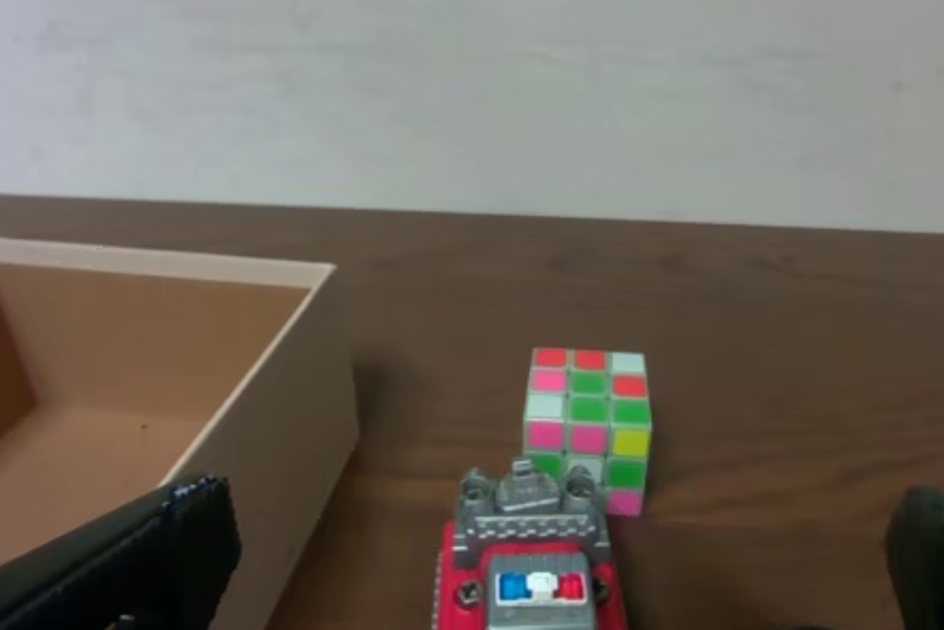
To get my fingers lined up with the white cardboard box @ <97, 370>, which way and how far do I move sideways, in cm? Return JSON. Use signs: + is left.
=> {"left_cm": 23.4}
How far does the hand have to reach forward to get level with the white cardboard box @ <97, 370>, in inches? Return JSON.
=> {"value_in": 9.0}
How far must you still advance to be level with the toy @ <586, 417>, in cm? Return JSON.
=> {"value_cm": 17.6}
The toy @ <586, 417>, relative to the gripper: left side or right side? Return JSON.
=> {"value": "right"}
